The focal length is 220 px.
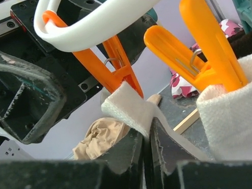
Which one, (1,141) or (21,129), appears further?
(1,141)

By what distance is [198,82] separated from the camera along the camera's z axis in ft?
0.381

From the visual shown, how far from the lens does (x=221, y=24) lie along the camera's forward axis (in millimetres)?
772

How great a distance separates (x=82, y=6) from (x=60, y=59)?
5.1 centimetres

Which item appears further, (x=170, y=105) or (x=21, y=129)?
(x=170, y=105)

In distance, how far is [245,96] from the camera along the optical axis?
3.71 inches

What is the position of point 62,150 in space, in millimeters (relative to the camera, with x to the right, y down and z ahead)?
(-272, 243, 996)

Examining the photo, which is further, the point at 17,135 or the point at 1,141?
the point at 1,141

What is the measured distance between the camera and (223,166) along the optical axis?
0.033 m

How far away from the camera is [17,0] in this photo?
217 millimetres

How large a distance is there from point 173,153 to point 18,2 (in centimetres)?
20.9

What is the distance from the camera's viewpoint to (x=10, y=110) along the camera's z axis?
0.527ft

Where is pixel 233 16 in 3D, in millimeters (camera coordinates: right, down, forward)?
(382, -277, 744)

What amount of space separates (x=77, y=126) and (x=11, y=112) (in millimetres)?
815

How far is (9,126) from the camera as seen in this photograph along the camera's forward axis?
161 mm

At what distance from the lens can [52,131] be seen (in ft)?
3.110

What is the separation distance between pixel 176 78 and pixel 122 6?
0.711 metres
